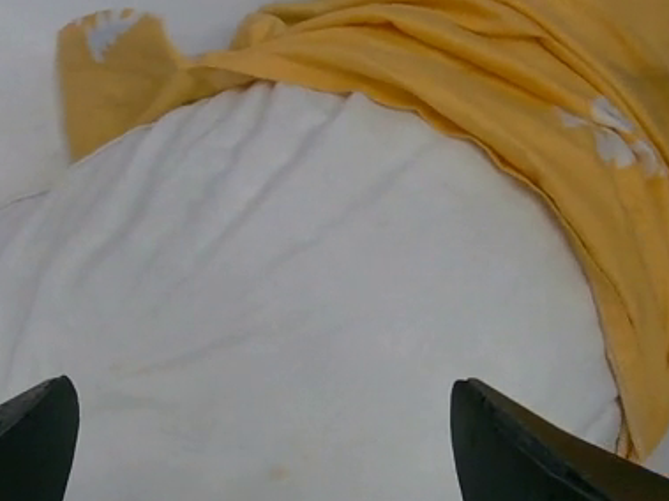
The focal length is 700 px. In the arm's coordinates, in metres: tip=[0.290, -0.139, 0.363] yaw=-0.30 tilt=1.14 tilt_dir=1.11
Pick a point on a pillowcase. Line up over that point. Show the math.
Pillowcase: pixel (576, 74)
Where the gripper would land: (122, 443)
Offset right in the image: about 0.209 m
Offset up in the image: about 0.192 m
Image right, in the arm's axes = (cos(yaw), sin(yaw)) = (cos(-0.30), sin(-0.30)) = (0.955, -0.296)
Image up, in the arm's axes = (-sin(yaw), cos(yaw)) = (0.296, 0.955)
Move = offset right * image right + offset up * image up = 0.209 * (0.955, -0.296) + 0.192 * (0.296, 0.955) = (0.256, 0.121) m
Target = tip + move = (0.290, -0.139) + (0.256, 0.121) = (0.546, -0.018) m
Distance to move = sqrt(0.256^2 + 0.121^2) = 0.283 m
Lined up to begin with (within 0.02 m)? 0.283 >= 0.02, so no
